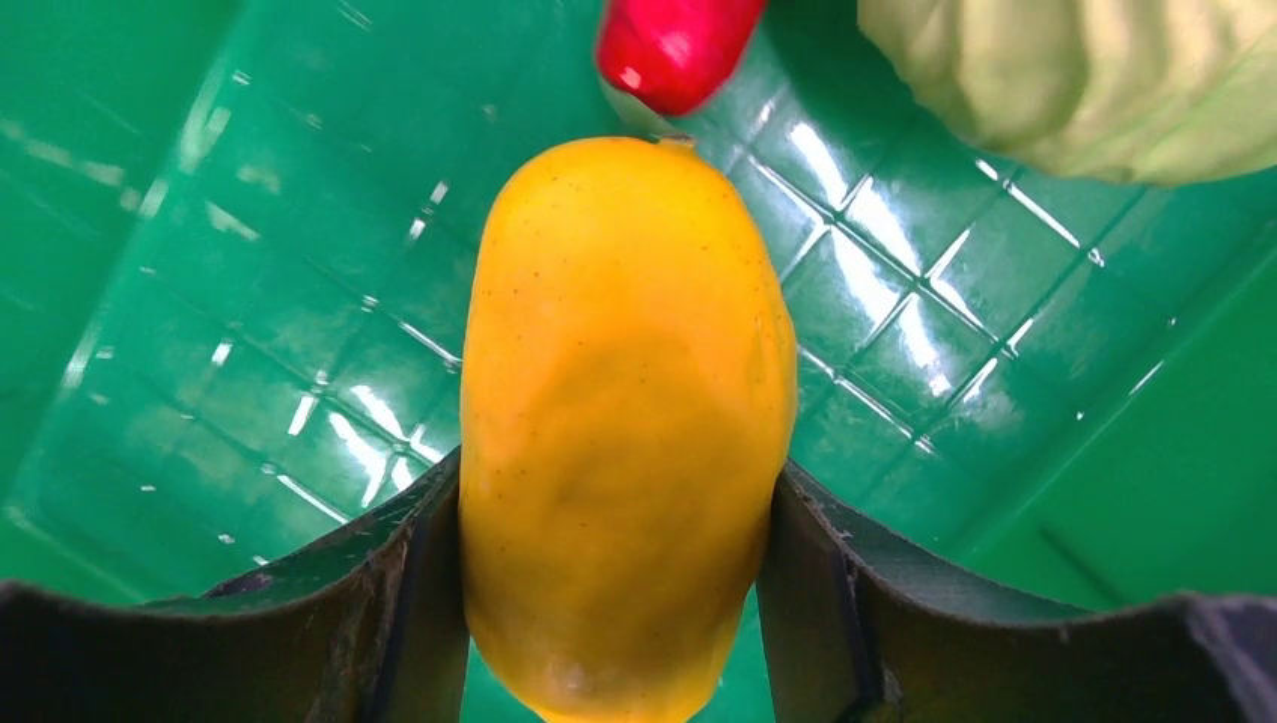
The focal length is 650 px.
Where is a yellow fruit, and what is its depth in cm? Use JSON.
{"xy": [625, 377], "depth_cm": 9.5}
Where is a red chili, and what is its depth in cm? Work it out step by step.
Location: (673, 45)
Endpoints: (597, 64), (740, 64)
Size in pixels = 740 - 597 = 143 px
Actual size ≈ 2.7 cm
Distance from the camera = focal length × actual size / size in pixels = 650 × 2.7 / 143 = 12.3 cm
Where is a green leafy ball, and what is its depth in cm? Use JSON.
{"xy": [1084, 76], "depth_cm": 8.2}
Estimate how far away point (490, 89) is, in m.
0.146
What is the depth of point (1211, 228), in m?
0.143
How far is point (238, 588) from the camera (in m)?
0.072
